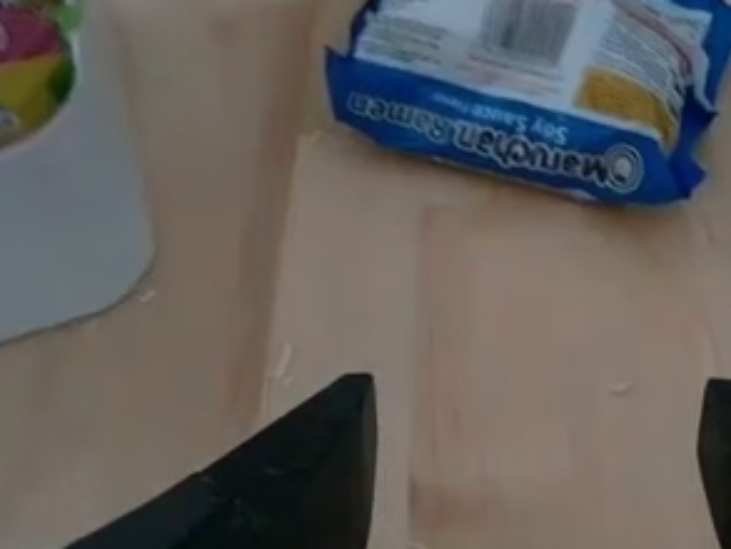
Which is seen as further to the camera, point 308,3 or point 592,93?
point 308,3

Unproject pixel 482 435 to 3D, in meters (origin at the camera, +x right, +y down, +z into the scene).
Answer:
(0.036, 0.048, 0.241)

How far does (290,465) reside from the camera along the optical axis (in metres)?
0.08

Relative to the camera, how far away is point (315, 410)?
3.70 inches

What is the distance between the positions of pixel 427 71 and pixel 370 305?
0.08 meters

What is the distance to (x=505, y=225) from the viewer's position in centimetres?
27.9

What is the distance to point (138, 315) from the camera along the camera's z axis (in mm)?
277

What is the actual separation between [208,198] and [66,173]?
82 mm

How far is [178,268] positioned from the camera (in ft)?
0.94

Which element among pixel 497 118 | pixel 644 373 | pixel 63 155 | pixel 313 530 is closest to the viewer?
pixel 313 530

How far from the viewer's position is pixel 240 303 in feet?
0.90

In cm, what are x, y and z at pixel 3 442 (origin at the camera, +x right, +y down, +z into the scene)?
(-10.7, 5.1, 25.8)

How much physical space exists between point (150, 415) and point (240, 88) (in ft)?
0.46

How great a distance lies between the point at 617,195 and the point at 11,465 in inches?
8.10

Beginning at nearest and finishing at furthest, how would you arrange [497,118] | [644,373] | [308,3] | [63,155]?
[63,155] < [644,373] < [497,118] < [308,3]

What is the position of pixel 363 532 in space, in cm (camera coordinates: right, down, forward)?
(0.0, 3.2, 9.9)

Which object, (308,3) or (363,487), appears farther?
(308,3)

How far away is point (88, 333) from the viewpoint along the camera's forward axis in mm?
276

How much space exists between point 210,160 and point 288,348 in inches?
3.51

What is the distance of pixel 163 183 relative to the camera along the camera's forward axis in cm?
30.9

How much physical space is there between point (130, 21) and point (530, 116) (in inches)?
7.54

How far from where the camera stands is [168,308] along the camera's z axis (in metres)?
0.28

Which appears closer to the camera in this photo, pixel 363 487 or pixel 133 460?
pixel 363 487
